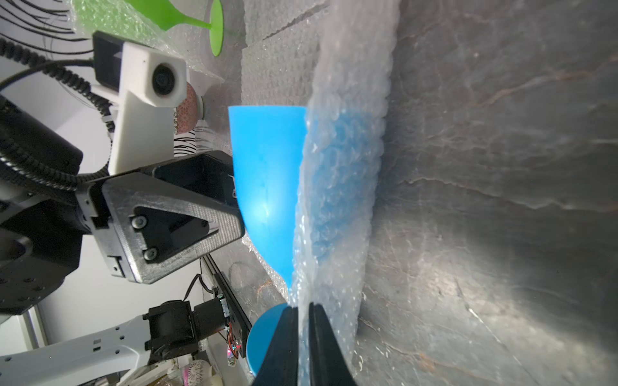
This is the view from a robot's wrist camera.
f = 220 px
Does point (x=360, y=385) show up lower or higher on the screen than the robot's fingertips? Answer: Lower.
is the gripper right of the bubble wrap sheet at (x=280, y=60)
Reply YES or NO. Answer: YES.
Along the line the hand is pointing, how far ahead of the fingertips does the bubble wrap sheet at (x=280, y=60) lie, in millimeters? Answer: 180 mm.
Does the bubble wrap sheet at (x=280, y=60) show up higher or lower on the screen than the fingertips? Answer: Higher.
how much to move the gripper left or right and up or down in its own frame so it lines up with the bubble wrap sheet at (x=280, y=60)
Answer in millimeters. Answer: Left by 24 mm, up by 101 mm.
